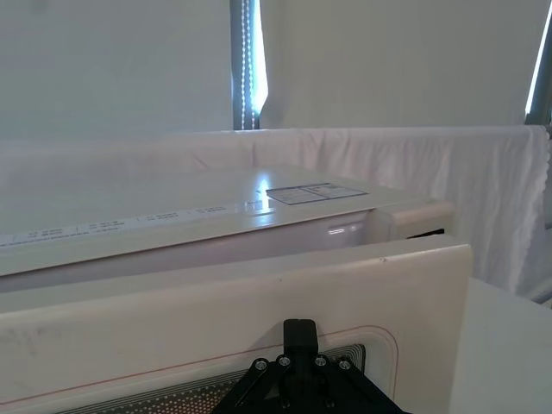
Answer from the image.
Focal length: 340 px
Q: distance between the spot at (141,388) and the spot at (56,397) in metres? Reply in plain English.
That's roughly 0.035 m.

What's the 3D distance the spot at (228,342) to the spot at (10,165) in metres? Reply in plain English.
About 0.388 m, straight-line.

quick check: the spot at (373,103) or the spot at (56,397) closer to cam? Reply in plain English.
The spot at (56,397) is in front.

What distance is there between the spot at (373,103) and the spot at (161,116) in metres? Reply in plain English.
About 0.599 m, straight-line.

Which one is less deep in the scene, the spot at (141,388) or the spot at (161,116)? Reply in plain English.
The spot at (141,388) is nearer.

